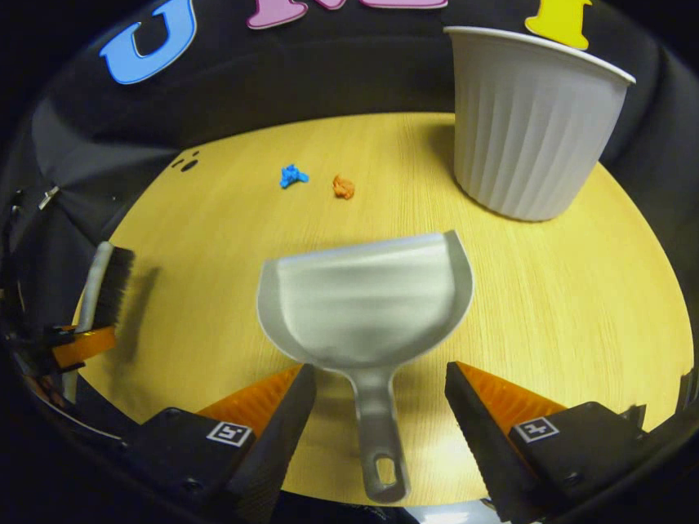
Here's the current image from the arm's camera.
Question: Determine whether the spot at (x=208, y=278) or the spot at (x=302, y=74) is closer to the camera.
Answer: spot at (x=208, y=278)

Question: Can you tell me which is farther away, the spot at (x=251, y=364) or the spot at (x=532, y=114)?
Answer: spot at (x=251, y=364)

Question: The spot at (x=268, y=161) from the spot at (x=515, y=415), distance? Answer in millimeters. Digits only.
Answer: 523

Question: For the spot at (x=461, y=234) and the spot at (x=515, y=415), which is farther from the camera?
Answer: spot at (x=461, y=234)

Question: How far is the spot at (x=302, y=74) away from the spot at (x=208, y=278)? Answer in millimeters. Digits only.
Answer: 492

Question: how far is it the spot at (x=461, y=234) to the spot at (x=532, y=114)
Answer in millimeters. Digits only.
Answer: 168

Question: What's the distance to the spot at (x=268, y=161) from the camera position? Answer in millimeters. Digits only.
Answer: 447

